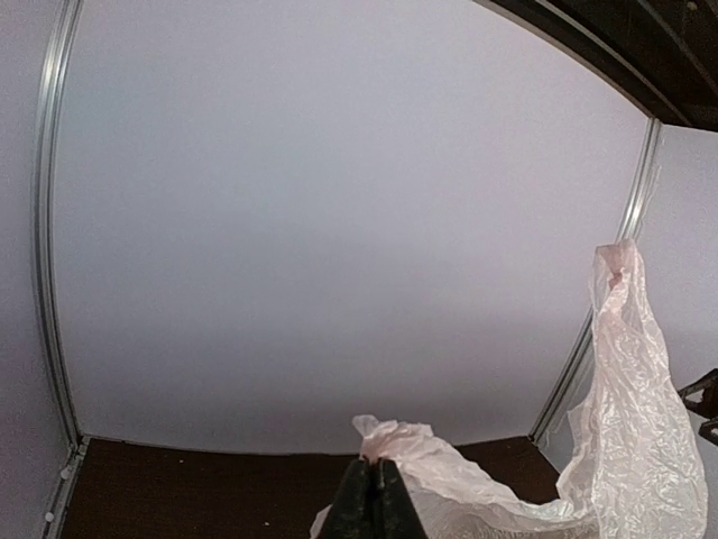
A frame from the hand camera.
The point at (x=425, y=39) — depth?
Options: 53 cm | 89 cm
53 cm
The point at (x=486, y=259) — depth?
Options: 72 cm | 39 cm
72 cm
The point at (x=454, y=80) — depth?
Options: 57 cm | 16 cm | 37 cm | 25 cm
57 cm
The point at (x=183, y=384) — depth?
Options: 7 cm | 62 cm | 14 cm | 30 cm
62 cm
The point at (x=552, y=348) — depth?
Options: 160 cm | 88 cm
88 cm
